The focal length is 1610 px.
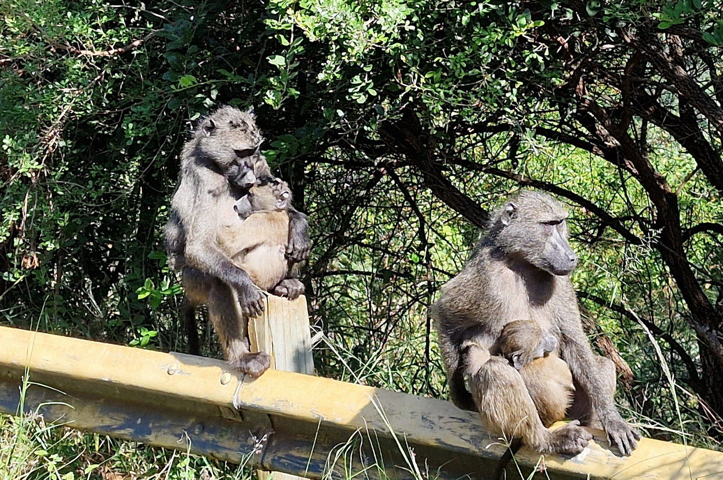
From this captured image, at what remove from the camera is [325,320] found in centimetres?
991

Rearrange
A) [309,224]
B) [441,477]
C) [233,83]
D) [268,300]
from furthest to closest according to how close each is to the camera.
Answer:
[309,224]
[233,83]
[268,300]
[441,477]

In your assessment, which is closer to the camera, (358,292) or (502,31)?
(502,31)

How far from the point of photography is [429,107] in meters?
7.14

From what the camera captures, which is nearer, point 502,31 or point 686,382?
point 502,31

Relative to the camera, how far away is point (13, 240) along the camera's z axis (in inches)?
396

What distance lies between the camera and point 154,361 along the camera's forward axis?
622cm

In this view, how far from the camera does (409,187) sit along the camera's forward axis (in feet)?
34.4

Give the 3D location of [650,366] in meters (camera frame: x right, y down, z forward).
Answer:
(1.76, 0.77, 9.79)

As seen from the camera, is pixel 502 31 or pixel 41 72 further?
pixel 41 72

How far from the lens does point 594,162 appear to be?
12242 millimetres

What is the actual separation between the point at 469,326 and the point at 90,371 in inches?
58.4

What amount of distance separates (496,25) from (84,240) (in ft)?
11.8

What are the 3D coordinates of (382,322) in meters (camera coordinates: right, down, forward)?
(0.14, 0.54, 10.56)

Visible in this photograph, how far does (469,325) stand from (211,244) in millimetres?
1777

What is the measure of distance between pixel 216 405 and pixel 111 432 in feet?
1.77

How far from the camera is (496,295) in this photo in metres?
6.07

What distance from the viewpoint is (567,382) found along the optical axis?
229 inches

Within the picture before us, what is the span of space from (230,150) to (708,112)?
2255 mm

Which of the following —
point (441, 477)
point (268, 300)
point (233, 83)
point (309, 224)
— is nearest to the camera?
point (441, 477)

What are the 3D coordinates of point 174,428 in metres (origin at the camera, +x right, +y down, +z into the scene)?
(-0.72, 0.73, 6.21)

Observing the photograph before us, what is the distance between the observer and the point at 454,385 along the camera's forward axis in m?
5.97

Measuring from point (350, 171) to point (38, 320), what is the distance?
213 cm
